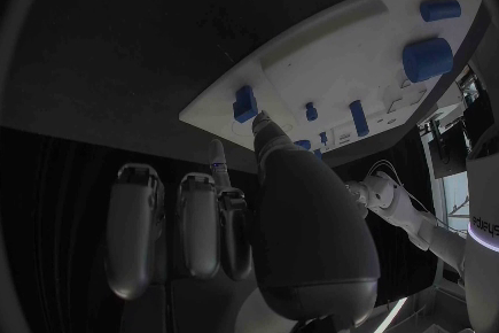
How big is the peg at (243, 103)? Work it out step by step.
True span ≈ 2.2 cm
Opposite edges: (233, 106), (255, 101)
Apparent span = √((255 − 233)² + (106 − 101)²) = 23 px
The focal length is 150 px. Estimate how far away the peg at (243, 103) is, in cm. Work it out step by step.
Distance = focal length × true span ÷ apparent span = 150 × 2.2 ÷ 23 = 14.3 cm
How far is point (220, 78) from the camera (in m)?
0.137
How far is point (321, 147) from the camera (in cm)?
38.1
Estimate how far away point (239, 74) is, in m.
0.132
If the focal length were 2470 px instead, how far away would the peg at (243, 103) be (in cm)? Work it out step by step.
Distance = focal length × true span ÷ apparent span = 2470 × 2.2 ÷ 23 = 236.3 cm
